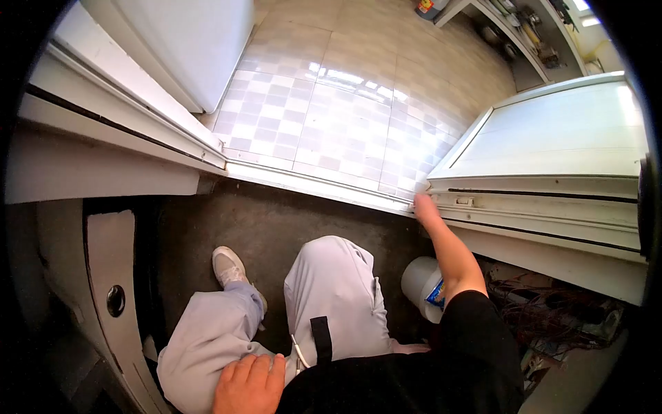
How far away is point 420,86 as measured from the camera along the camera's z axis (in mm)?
752

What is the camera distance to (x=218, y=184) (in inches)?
23.81

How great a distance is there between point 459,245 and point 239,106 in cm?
75.2

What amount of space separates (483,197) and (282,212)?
0.60m

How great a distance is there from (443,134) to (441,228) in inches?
20.08

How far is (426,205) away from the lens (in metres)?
0.60

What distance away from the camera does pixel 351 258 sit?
15.83 inches

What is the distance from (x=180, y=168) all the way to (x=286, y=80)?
1.580 feet

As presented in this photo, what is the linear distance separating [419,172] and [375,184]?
194 mm

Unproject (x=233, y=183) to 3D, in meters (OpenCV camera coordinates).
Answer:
(-0.301, -0.074, 0.614)

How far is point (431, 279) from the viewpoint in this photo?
1.944 feet

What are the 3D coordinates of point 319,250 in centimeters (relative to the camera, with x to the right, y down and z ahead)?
(-2.1, 8.3, 40.5)

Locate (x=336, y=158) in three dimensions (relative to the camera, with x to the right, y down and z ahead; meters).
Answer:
(0.020, -0.160, 0.689)

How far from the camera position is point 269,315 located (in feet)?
2.31

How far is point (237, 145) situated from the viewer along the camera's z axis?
0.62 m

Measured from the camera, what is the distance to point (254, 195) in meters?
0.63

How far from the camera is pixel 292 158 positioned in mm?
660
